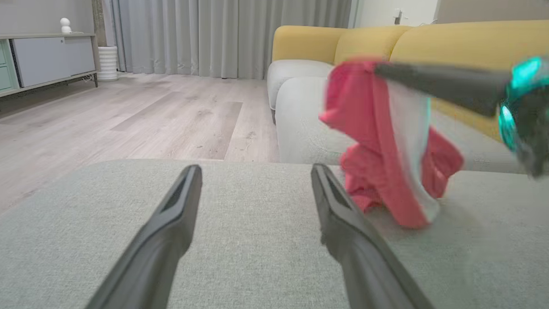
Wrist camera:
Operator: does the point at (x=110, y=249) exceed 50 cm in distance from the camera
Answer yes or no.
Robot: No
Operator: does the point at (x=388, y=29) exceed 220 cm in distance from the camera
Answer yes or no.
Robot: No
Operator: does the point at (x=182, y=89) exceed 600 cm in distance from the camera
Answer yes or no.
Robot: No
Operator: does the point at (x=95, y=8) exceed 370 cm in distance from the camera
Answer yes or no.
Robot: No
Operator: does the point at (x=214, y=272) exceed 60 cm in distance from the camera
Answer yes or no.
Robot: No
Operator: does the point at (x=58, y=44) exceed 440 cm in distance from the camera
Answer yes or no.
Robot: No
